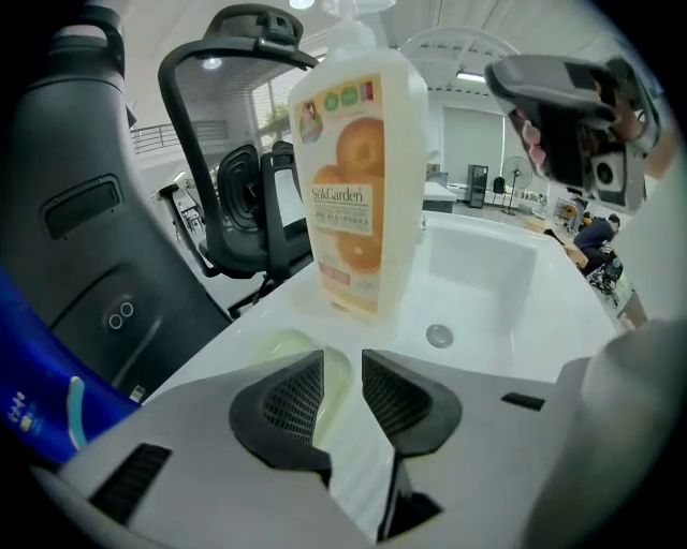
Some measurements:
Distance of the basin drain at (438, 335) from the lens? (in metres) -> It's about 0.299 m away.
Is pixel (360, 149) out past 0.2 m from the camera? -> no
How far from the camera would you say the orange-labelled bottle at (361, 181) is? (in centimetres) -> Somewhere near 9.3 cm.
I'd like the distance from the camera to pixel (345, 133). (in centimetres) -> 8.6 cm, roughly.
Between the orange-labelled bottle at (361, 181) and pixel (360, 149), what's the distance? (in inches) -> It's about 1.2 in.
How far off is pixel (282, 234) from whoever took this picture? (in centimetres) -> Somewhere near 46.0 cm.
